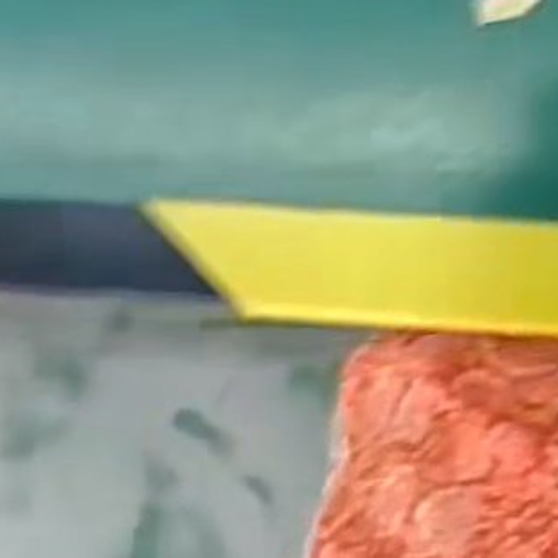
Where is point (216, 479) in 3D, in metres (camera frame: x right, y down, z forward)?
(-0.051, 0.165, 1.020)

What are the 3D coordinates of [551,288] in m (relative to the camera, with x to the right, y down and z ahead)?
(0.047, 0.002, 0.211)

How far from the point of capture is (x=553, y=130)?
37.7cm

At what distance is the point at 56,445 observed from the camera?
1058mm

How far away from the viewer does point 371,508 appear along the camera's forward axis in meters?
0.429

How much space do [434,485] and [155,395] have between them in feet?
2.060

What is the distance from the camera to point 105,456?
1044 mm

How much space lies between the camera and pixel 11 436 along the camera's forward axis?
1069 millimetres

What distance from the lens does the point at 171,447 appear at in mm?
1027

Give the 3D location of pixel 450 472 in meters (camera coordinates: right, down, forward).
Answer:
(0.057, 0.064, 0.407)

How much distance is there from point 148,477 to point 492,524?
26.73 inches

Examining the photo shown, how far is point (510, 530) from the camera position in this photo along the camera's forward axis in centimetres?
38.6

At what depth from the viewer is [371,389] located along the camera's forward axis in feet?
1.528

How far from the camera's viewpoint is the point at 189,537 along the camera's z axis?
1.031m
